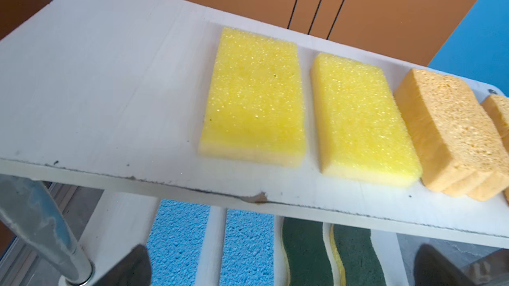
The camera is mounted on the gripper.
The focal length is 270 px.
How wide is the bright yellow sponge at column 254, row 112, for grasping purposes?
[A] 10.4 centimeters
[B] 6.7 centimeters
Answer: [B] 6.7 centimeters
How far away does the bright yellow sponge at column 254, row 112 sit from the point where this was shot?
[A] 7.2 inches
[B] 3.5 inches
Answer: [A] 7.2 inches
